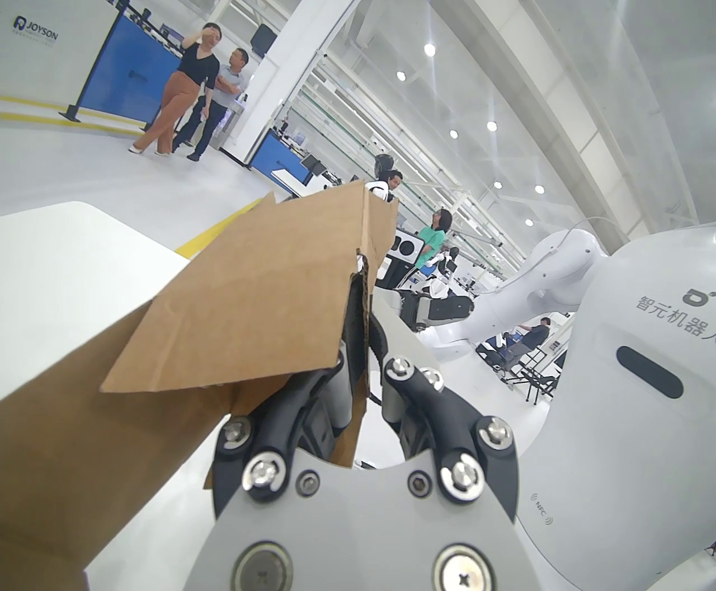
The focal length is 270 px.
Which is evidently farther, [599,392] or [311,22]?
[311,22]

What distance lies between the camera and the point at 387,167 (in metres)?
2.54

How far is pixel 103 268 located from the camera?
0.42m

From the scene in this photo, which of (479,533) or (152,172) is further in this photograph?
(152,172)

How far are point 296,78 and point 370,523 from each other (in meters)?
5.61

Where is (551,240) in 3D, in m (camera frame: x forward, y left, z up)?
(0.449, -0.319, 0.093)

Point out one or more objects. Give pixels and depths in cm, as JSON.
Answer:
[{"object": "carton", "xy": [253, 302], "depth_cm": 8.9}]

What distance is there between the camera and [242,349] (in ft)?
0.25

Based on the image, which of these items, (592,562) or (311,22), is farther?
(311,22)

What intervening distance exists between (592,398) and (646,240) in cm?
21.2

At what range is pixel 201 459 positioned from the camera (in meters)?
0.30

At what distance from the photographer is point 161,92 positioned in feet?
9.70

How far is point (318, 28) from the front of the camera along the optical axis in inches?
154.91

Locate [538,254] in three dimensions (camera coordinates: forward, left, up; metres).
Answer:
(0.456, -0.300, 0.071)

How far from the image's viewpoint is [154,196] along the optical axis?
7.004 ft

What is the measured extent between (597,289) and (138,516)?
54.9 cm

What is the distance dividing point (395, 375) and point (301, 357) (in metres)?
0.03

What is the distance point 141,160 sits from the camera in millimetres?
2519
